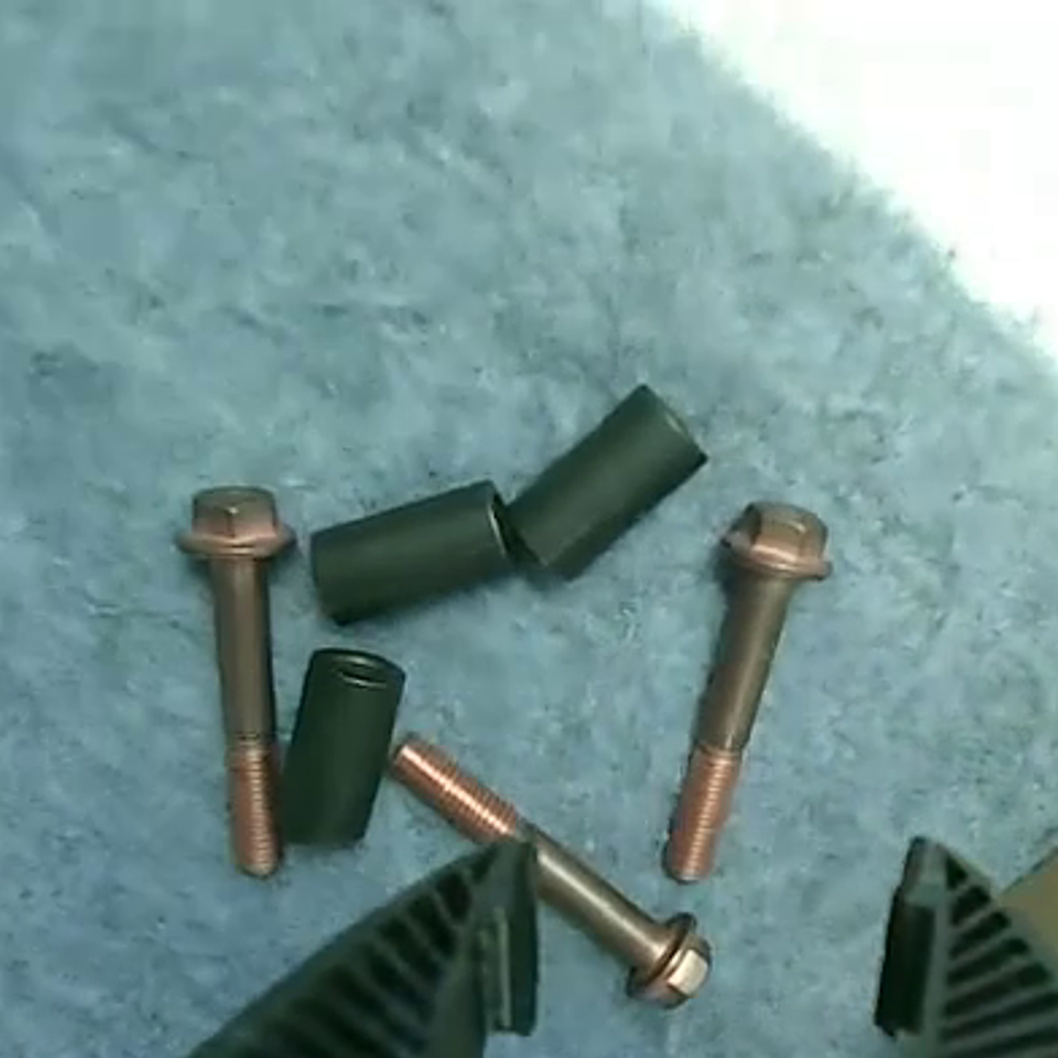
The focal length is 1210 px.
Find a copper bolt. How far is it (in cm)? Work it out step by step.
Location: (665, 956)
Edge pixels: (423, 738), (697, 987)
Size in pixels = √((697 − 423)² + (987 − 738)²) = 370 px
Real size ≈ 7.3 cm
Depth = focal length × real size / size in pixels = 1210 × 7.3 / 370 = 23.9 cm
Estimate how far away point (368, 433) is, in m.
0.22
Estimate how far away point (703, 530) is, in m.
0.23
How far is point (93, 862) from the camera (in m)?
0.24
